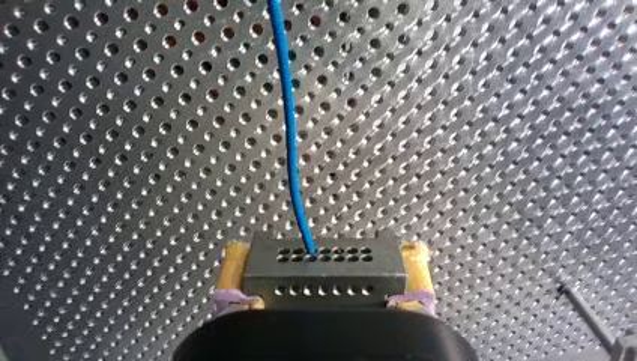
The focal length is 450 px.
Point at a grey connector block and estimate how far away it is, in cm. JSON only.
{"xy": [323, 280], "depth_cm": 11.3}
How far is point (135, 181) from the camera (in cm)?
36.0
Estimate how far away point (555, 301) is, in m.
0.457
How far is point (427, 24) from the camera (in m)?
0.315
